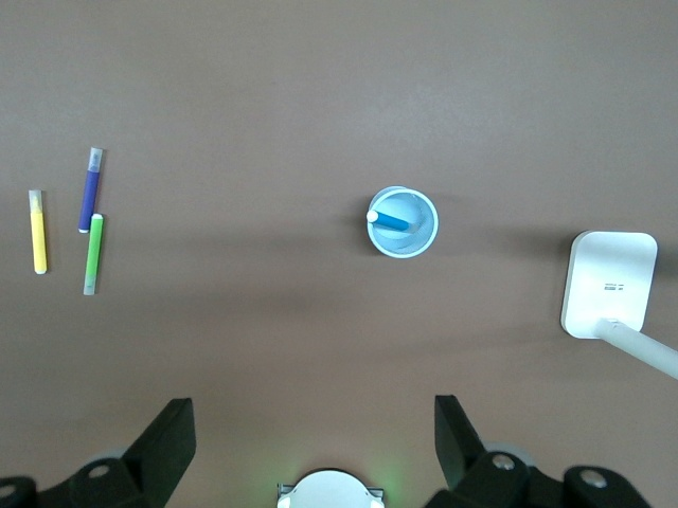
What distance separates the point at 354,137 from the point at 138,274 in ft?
1.320

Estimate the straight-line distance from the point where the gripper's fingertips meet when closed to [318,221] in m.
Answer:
0.474

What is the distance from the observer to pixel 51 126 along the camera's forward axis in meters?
0.609

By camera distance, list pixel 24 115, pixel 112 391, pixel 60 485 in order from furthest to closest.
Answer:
pixel 112 391, pixel 24 115, pixel 60 485

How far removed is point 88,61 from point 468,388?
76.7cm

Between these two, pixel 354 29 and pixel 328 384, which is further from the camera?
pixel 328 384

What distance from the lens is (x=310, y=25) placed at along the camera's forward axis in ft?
1.867

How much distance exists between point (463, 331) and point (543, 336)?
5.03 inches

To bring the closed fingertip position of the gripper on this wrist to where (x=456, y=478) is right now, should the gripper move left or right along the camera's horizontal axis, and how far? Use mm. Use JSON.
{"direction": "right", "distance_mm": 44}

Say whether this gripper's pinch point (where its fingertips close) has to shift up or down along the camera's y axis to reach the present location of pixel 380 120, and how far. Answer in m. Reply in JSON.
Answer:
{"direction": "up", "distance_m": 0.256}

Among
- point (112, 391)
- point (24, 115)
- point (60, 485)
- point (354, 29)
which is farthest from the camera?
point (112, 391)

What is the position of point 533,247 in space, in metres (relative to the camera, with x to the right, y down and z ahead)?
(0.291, -0.013, 0.619)

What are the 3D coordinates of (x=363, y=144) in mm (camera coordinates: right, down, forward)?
(33, -163, 599)

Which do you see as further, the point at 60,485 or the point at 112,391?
the point at 112,391

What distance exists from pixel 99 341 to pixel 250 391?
0.870 ft

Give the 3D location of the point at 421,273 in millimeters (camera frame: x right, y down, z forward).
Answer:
(123, 28, 634)

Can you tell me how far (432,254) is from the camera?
62.8 centimetres

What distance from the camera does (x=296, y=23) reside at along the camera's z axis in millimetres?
569

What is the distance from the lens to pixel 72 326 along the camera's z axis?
67.3 cm

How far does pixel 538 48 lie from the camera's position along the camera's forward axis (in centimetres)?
56.4

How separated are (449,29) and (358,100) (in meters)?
0.156

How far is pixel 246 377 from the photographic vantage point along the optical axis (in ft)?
2.232

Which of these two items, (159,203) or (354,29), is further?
(159,203)

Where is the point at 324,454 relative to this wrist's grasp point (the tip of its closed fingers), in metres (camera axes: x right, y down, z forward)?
(-0.018, 0.284, 0.541)

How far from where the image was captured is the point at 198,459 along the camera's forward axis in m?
0.716

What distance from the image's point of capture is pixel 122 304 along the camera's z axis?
0.662m

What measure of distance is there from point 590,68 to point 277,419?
71.9 centimetres
